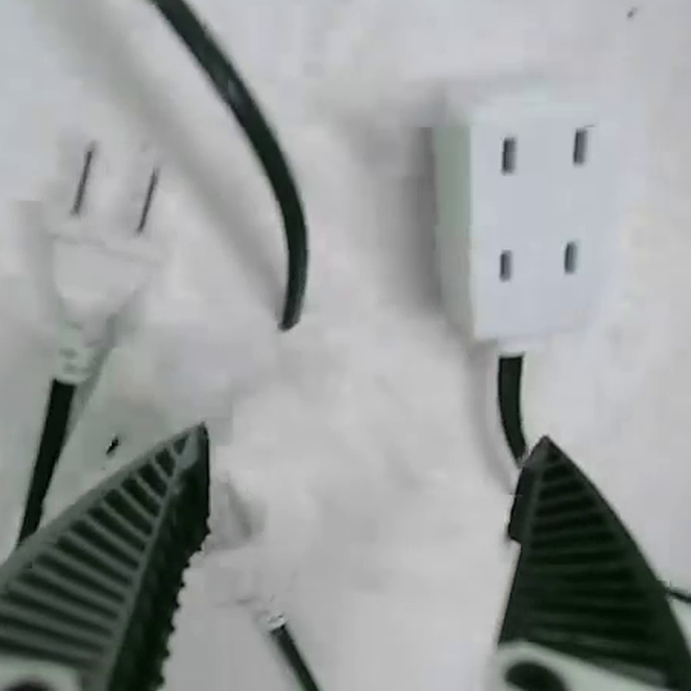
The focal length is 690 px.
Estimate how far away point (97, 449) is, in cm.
16.5
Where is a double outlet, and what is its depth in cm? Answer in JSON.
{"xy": [521, 224], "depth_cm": 12.6}
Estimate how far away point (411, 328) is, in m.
0.150
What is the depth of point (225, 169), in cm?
13.2
